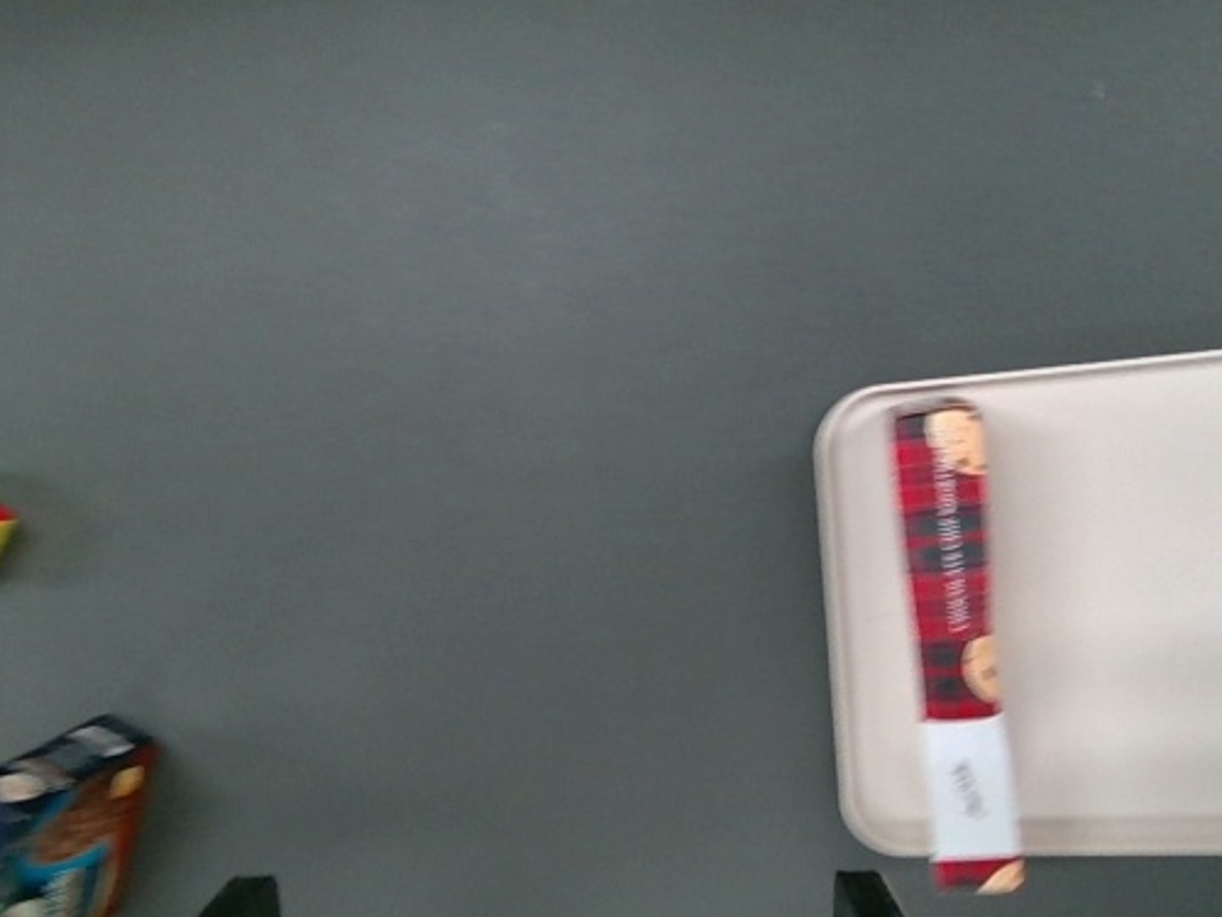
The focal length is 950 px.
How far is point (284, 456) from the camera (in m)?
0.589
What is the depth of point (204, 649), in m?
0.630
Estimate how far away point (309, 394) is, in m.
0.578
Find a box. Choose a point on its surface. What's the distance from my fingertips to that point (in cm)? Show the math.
Where the fingertips would meet: pixel (550, 876), depth ≈ 16.3 cm
Box: pixel (954, 641), depth ≈ 43.5 cm
Ahead = object depth − fingertip depth = 43.5 − 16.3 = 27.2 cm
Right of the fingertips ≈ 16.6 cm
Down from the fingertips ≈ -2.1 cm
Distance = √(ahead² + right² + down²) = √(27.2² + 16.6² + (-2.1)²) = 31.9 cm
